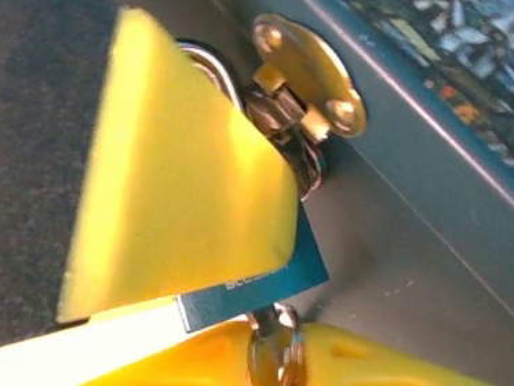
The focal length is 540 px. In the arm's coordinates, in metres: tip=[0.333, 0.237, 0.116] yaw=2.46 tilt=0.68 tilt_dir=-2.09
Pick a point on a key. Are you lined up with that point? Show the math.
Key: pixel (276, 366)
Going straight down, the gripper lands at: (277, 349)
Error right in the picture ≈ 0.002 m
Error up in the picture ≈ -0.001 m
Picture right, in the arm's axes = (cos(yaw), sin(yaw)) = (cos(2.46), sin(2.46)) = (-0.777, 0.630)
Picture up, in the arm's axes = (-sin(yaw), cos(yaw)) = (-0.630, -0.777)
Move = error right · picture right + error up · picture up = 0.002 · (-0.777, 0.630) + (-0.001) · (-0.630, -0.777) = (-0.001, 0.002) m
Target = tip + move = (0.333, 0.237) + (-0.001, 0.002) = (0.332, 0.239) m
Length of the move = √((-0.001)² + 0.002²) = 0.002 m
Lined up (within 0.02 m)? 0.002 < 0.02, so yes
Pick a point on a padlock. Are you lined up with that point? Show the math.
Padlock: pixel (240, 294)
Going straight down, the gripper lands at: (277, 349)
Error right in the picture ≈ -0.003 m
Error up in the picture ≈ 0.010 m
Picture right, in the arm's axes = (cos(yaw), sin(yaw)) = (cos(2.46), sin(2.46)) = (-0.777, 0.630)
Picture up, in the arm's axes = (-sin(yaw), cos(yaw)) = (-0.630, -0.777)
Move = error right · picture right + error up · picture up = -0.003 · (-0.777, 0.630) + 0.010 · (-0.630, -0.777) = (-0.004, -0.010) m
Target = tip + move = (0.333, 0.237) + (-0.004, -0.010) = (0.329, 0.227) m
Length of the move = √((-0.004)² + (-0.010)²) = 0.011 m
Lined up (within 0.02 m)? 0.011 < 0.02, so yes
